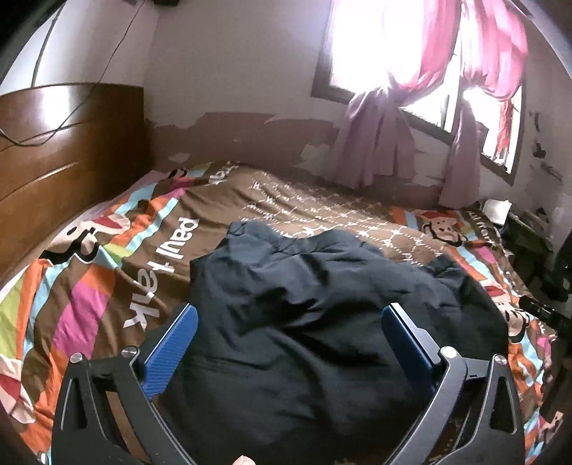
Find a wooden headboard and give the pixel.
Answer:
(54, 154)

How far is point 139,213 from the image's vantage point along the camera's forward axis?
53.7 centimetres

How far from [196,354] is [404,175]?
119.1cm

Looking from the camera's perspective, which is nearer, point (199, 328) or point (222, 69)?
point (199, 328)

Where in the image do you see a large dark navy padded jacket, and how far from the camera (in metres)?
(322,315), 0.205 metres

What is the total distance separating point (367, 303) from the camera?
0.218 m

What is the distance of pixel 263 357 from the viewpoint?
172mm

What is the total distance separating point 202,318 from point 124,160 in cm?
94.9

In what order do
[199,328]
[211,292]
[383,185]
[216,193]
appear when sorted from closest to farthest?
[199,328], [211,292], [216,193], [383,185]

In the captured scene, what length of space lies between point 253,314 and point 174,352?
0.390 ft

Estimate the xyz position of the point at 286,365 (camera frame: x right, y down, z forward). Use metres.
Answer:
(-0.001, 0.110, 0.172)

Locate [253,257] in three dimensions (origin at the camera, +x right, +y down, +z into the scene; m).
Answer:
(-0.039, 0.018, 0.250)

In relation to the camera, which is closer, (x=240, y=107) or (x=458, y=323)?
(x=458, y=323)

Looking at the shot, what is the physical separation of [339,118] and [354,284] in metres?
0.971

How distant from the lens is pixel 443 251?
1.681ft

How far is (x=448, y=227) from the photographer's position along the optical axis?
0.922 meters

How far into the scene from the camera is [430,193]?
109.4 cm

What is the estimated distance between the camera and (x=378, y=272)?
0.251 metres

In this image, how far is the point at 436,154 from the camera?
0.991 metres
